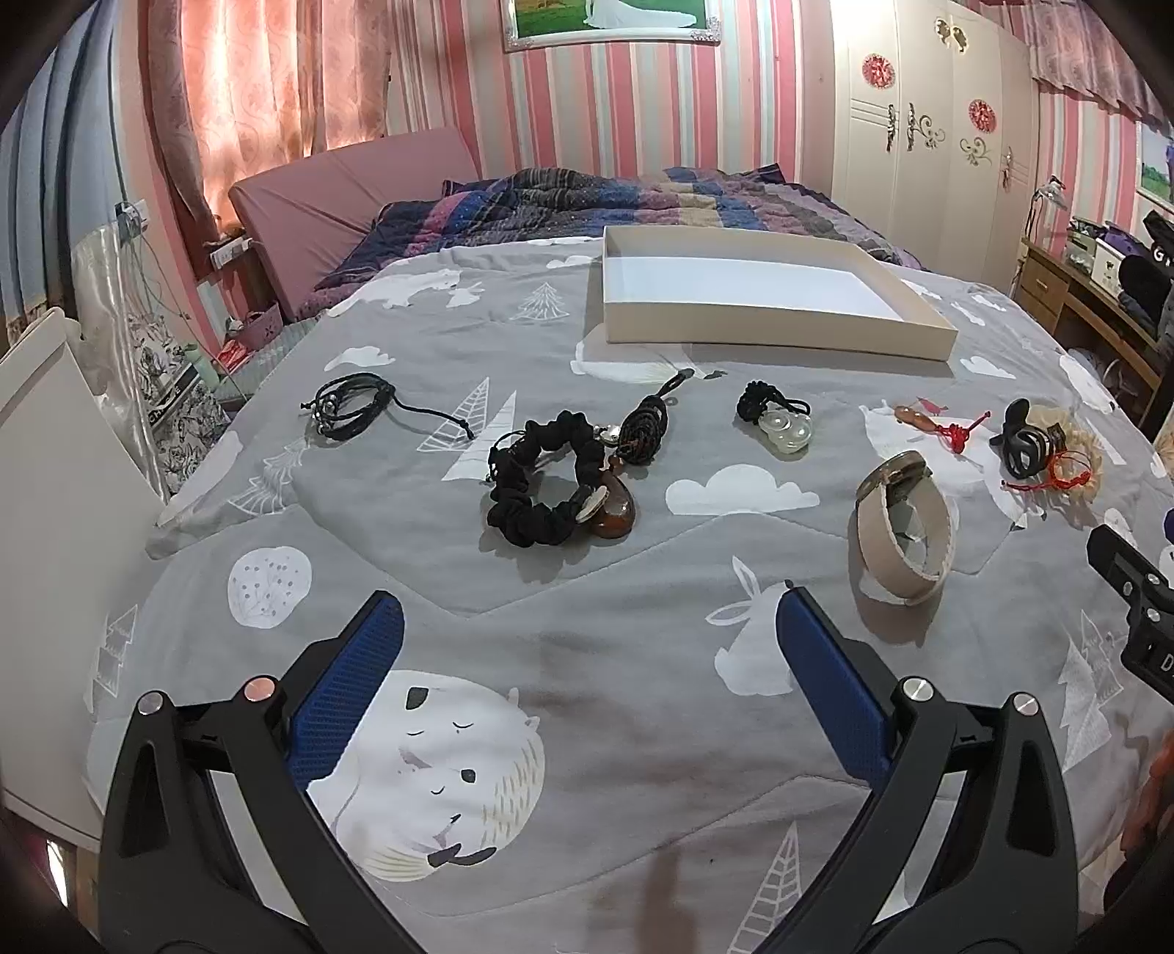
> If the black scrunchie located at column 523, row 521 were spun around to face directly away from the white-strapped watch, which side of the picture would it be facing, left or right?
left
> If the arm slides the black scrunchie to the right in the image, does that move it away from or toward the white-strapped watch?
toward
